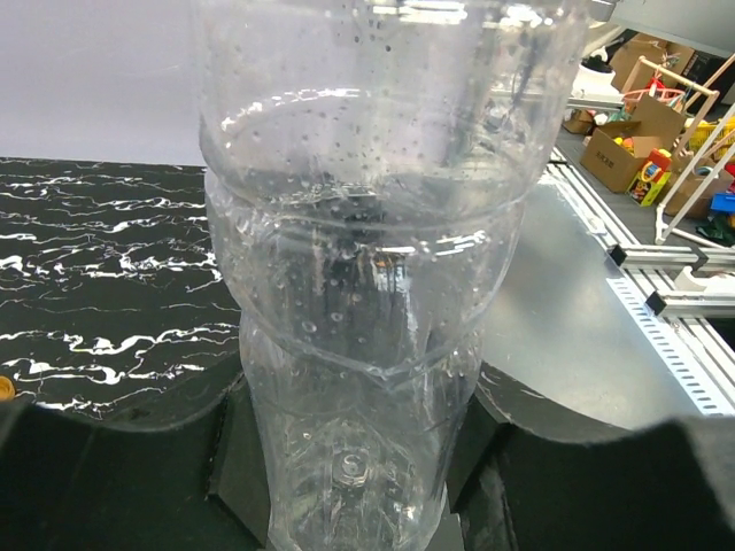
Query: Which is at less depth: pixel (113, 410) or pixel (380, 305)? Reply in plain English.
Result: Pixel (380, 305), by the look of it.
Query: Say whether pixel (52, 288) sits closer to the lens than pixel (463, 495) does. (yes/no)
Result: No.
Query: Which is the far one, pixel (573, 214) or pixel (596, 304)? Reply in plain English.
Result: The more distant is pixel (573, 214).
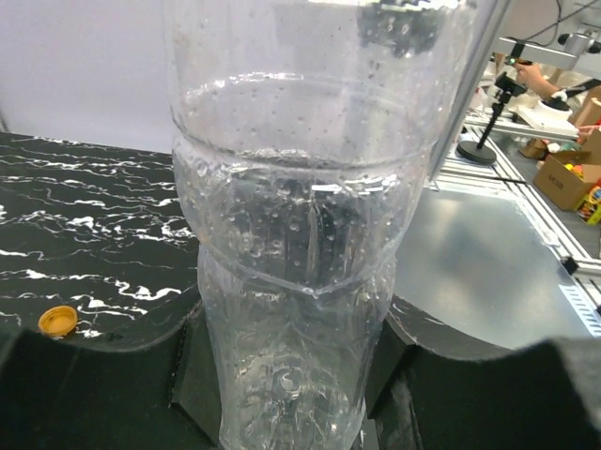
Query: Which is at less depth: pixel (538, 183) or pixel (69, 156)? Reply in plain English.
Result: Pixel (69, 156), by the look of it.
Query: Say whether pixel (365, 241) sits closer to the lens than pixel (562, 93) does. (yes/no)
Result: Yes.
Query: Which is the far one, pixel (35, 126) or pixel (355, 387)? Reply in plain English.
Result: The more distant is pixel (35, 126).
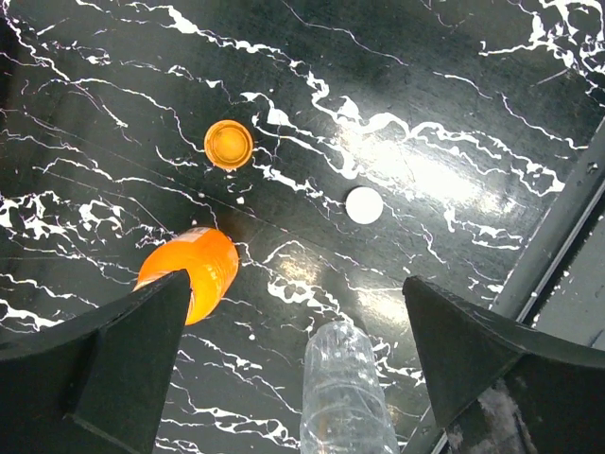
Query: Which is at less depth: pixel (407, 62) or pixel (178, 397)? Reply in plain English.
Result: Pixel (407, 62), by the look of it.
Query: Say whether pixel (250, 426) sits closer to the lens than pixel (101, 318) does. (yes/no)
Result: No.
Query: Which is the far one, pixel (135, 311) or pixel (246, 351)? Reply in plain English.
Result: The more distant is pixel (246, 351).
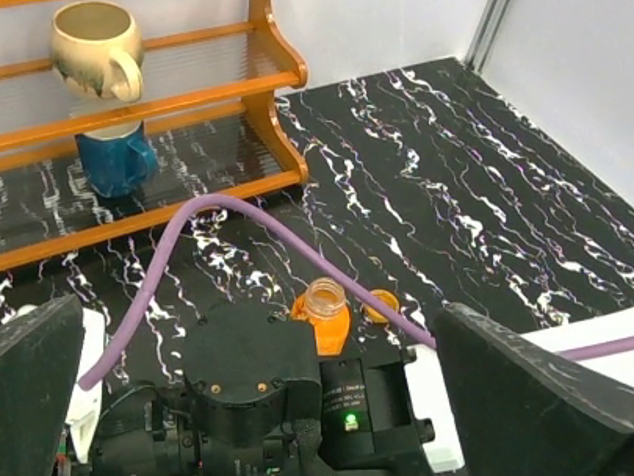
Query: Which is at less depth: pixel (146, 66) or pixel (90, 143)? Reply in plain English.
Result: Pixel (90, 143), by the look of it.
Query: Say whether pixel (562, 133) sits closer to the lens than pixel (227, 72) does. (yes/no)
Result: No.
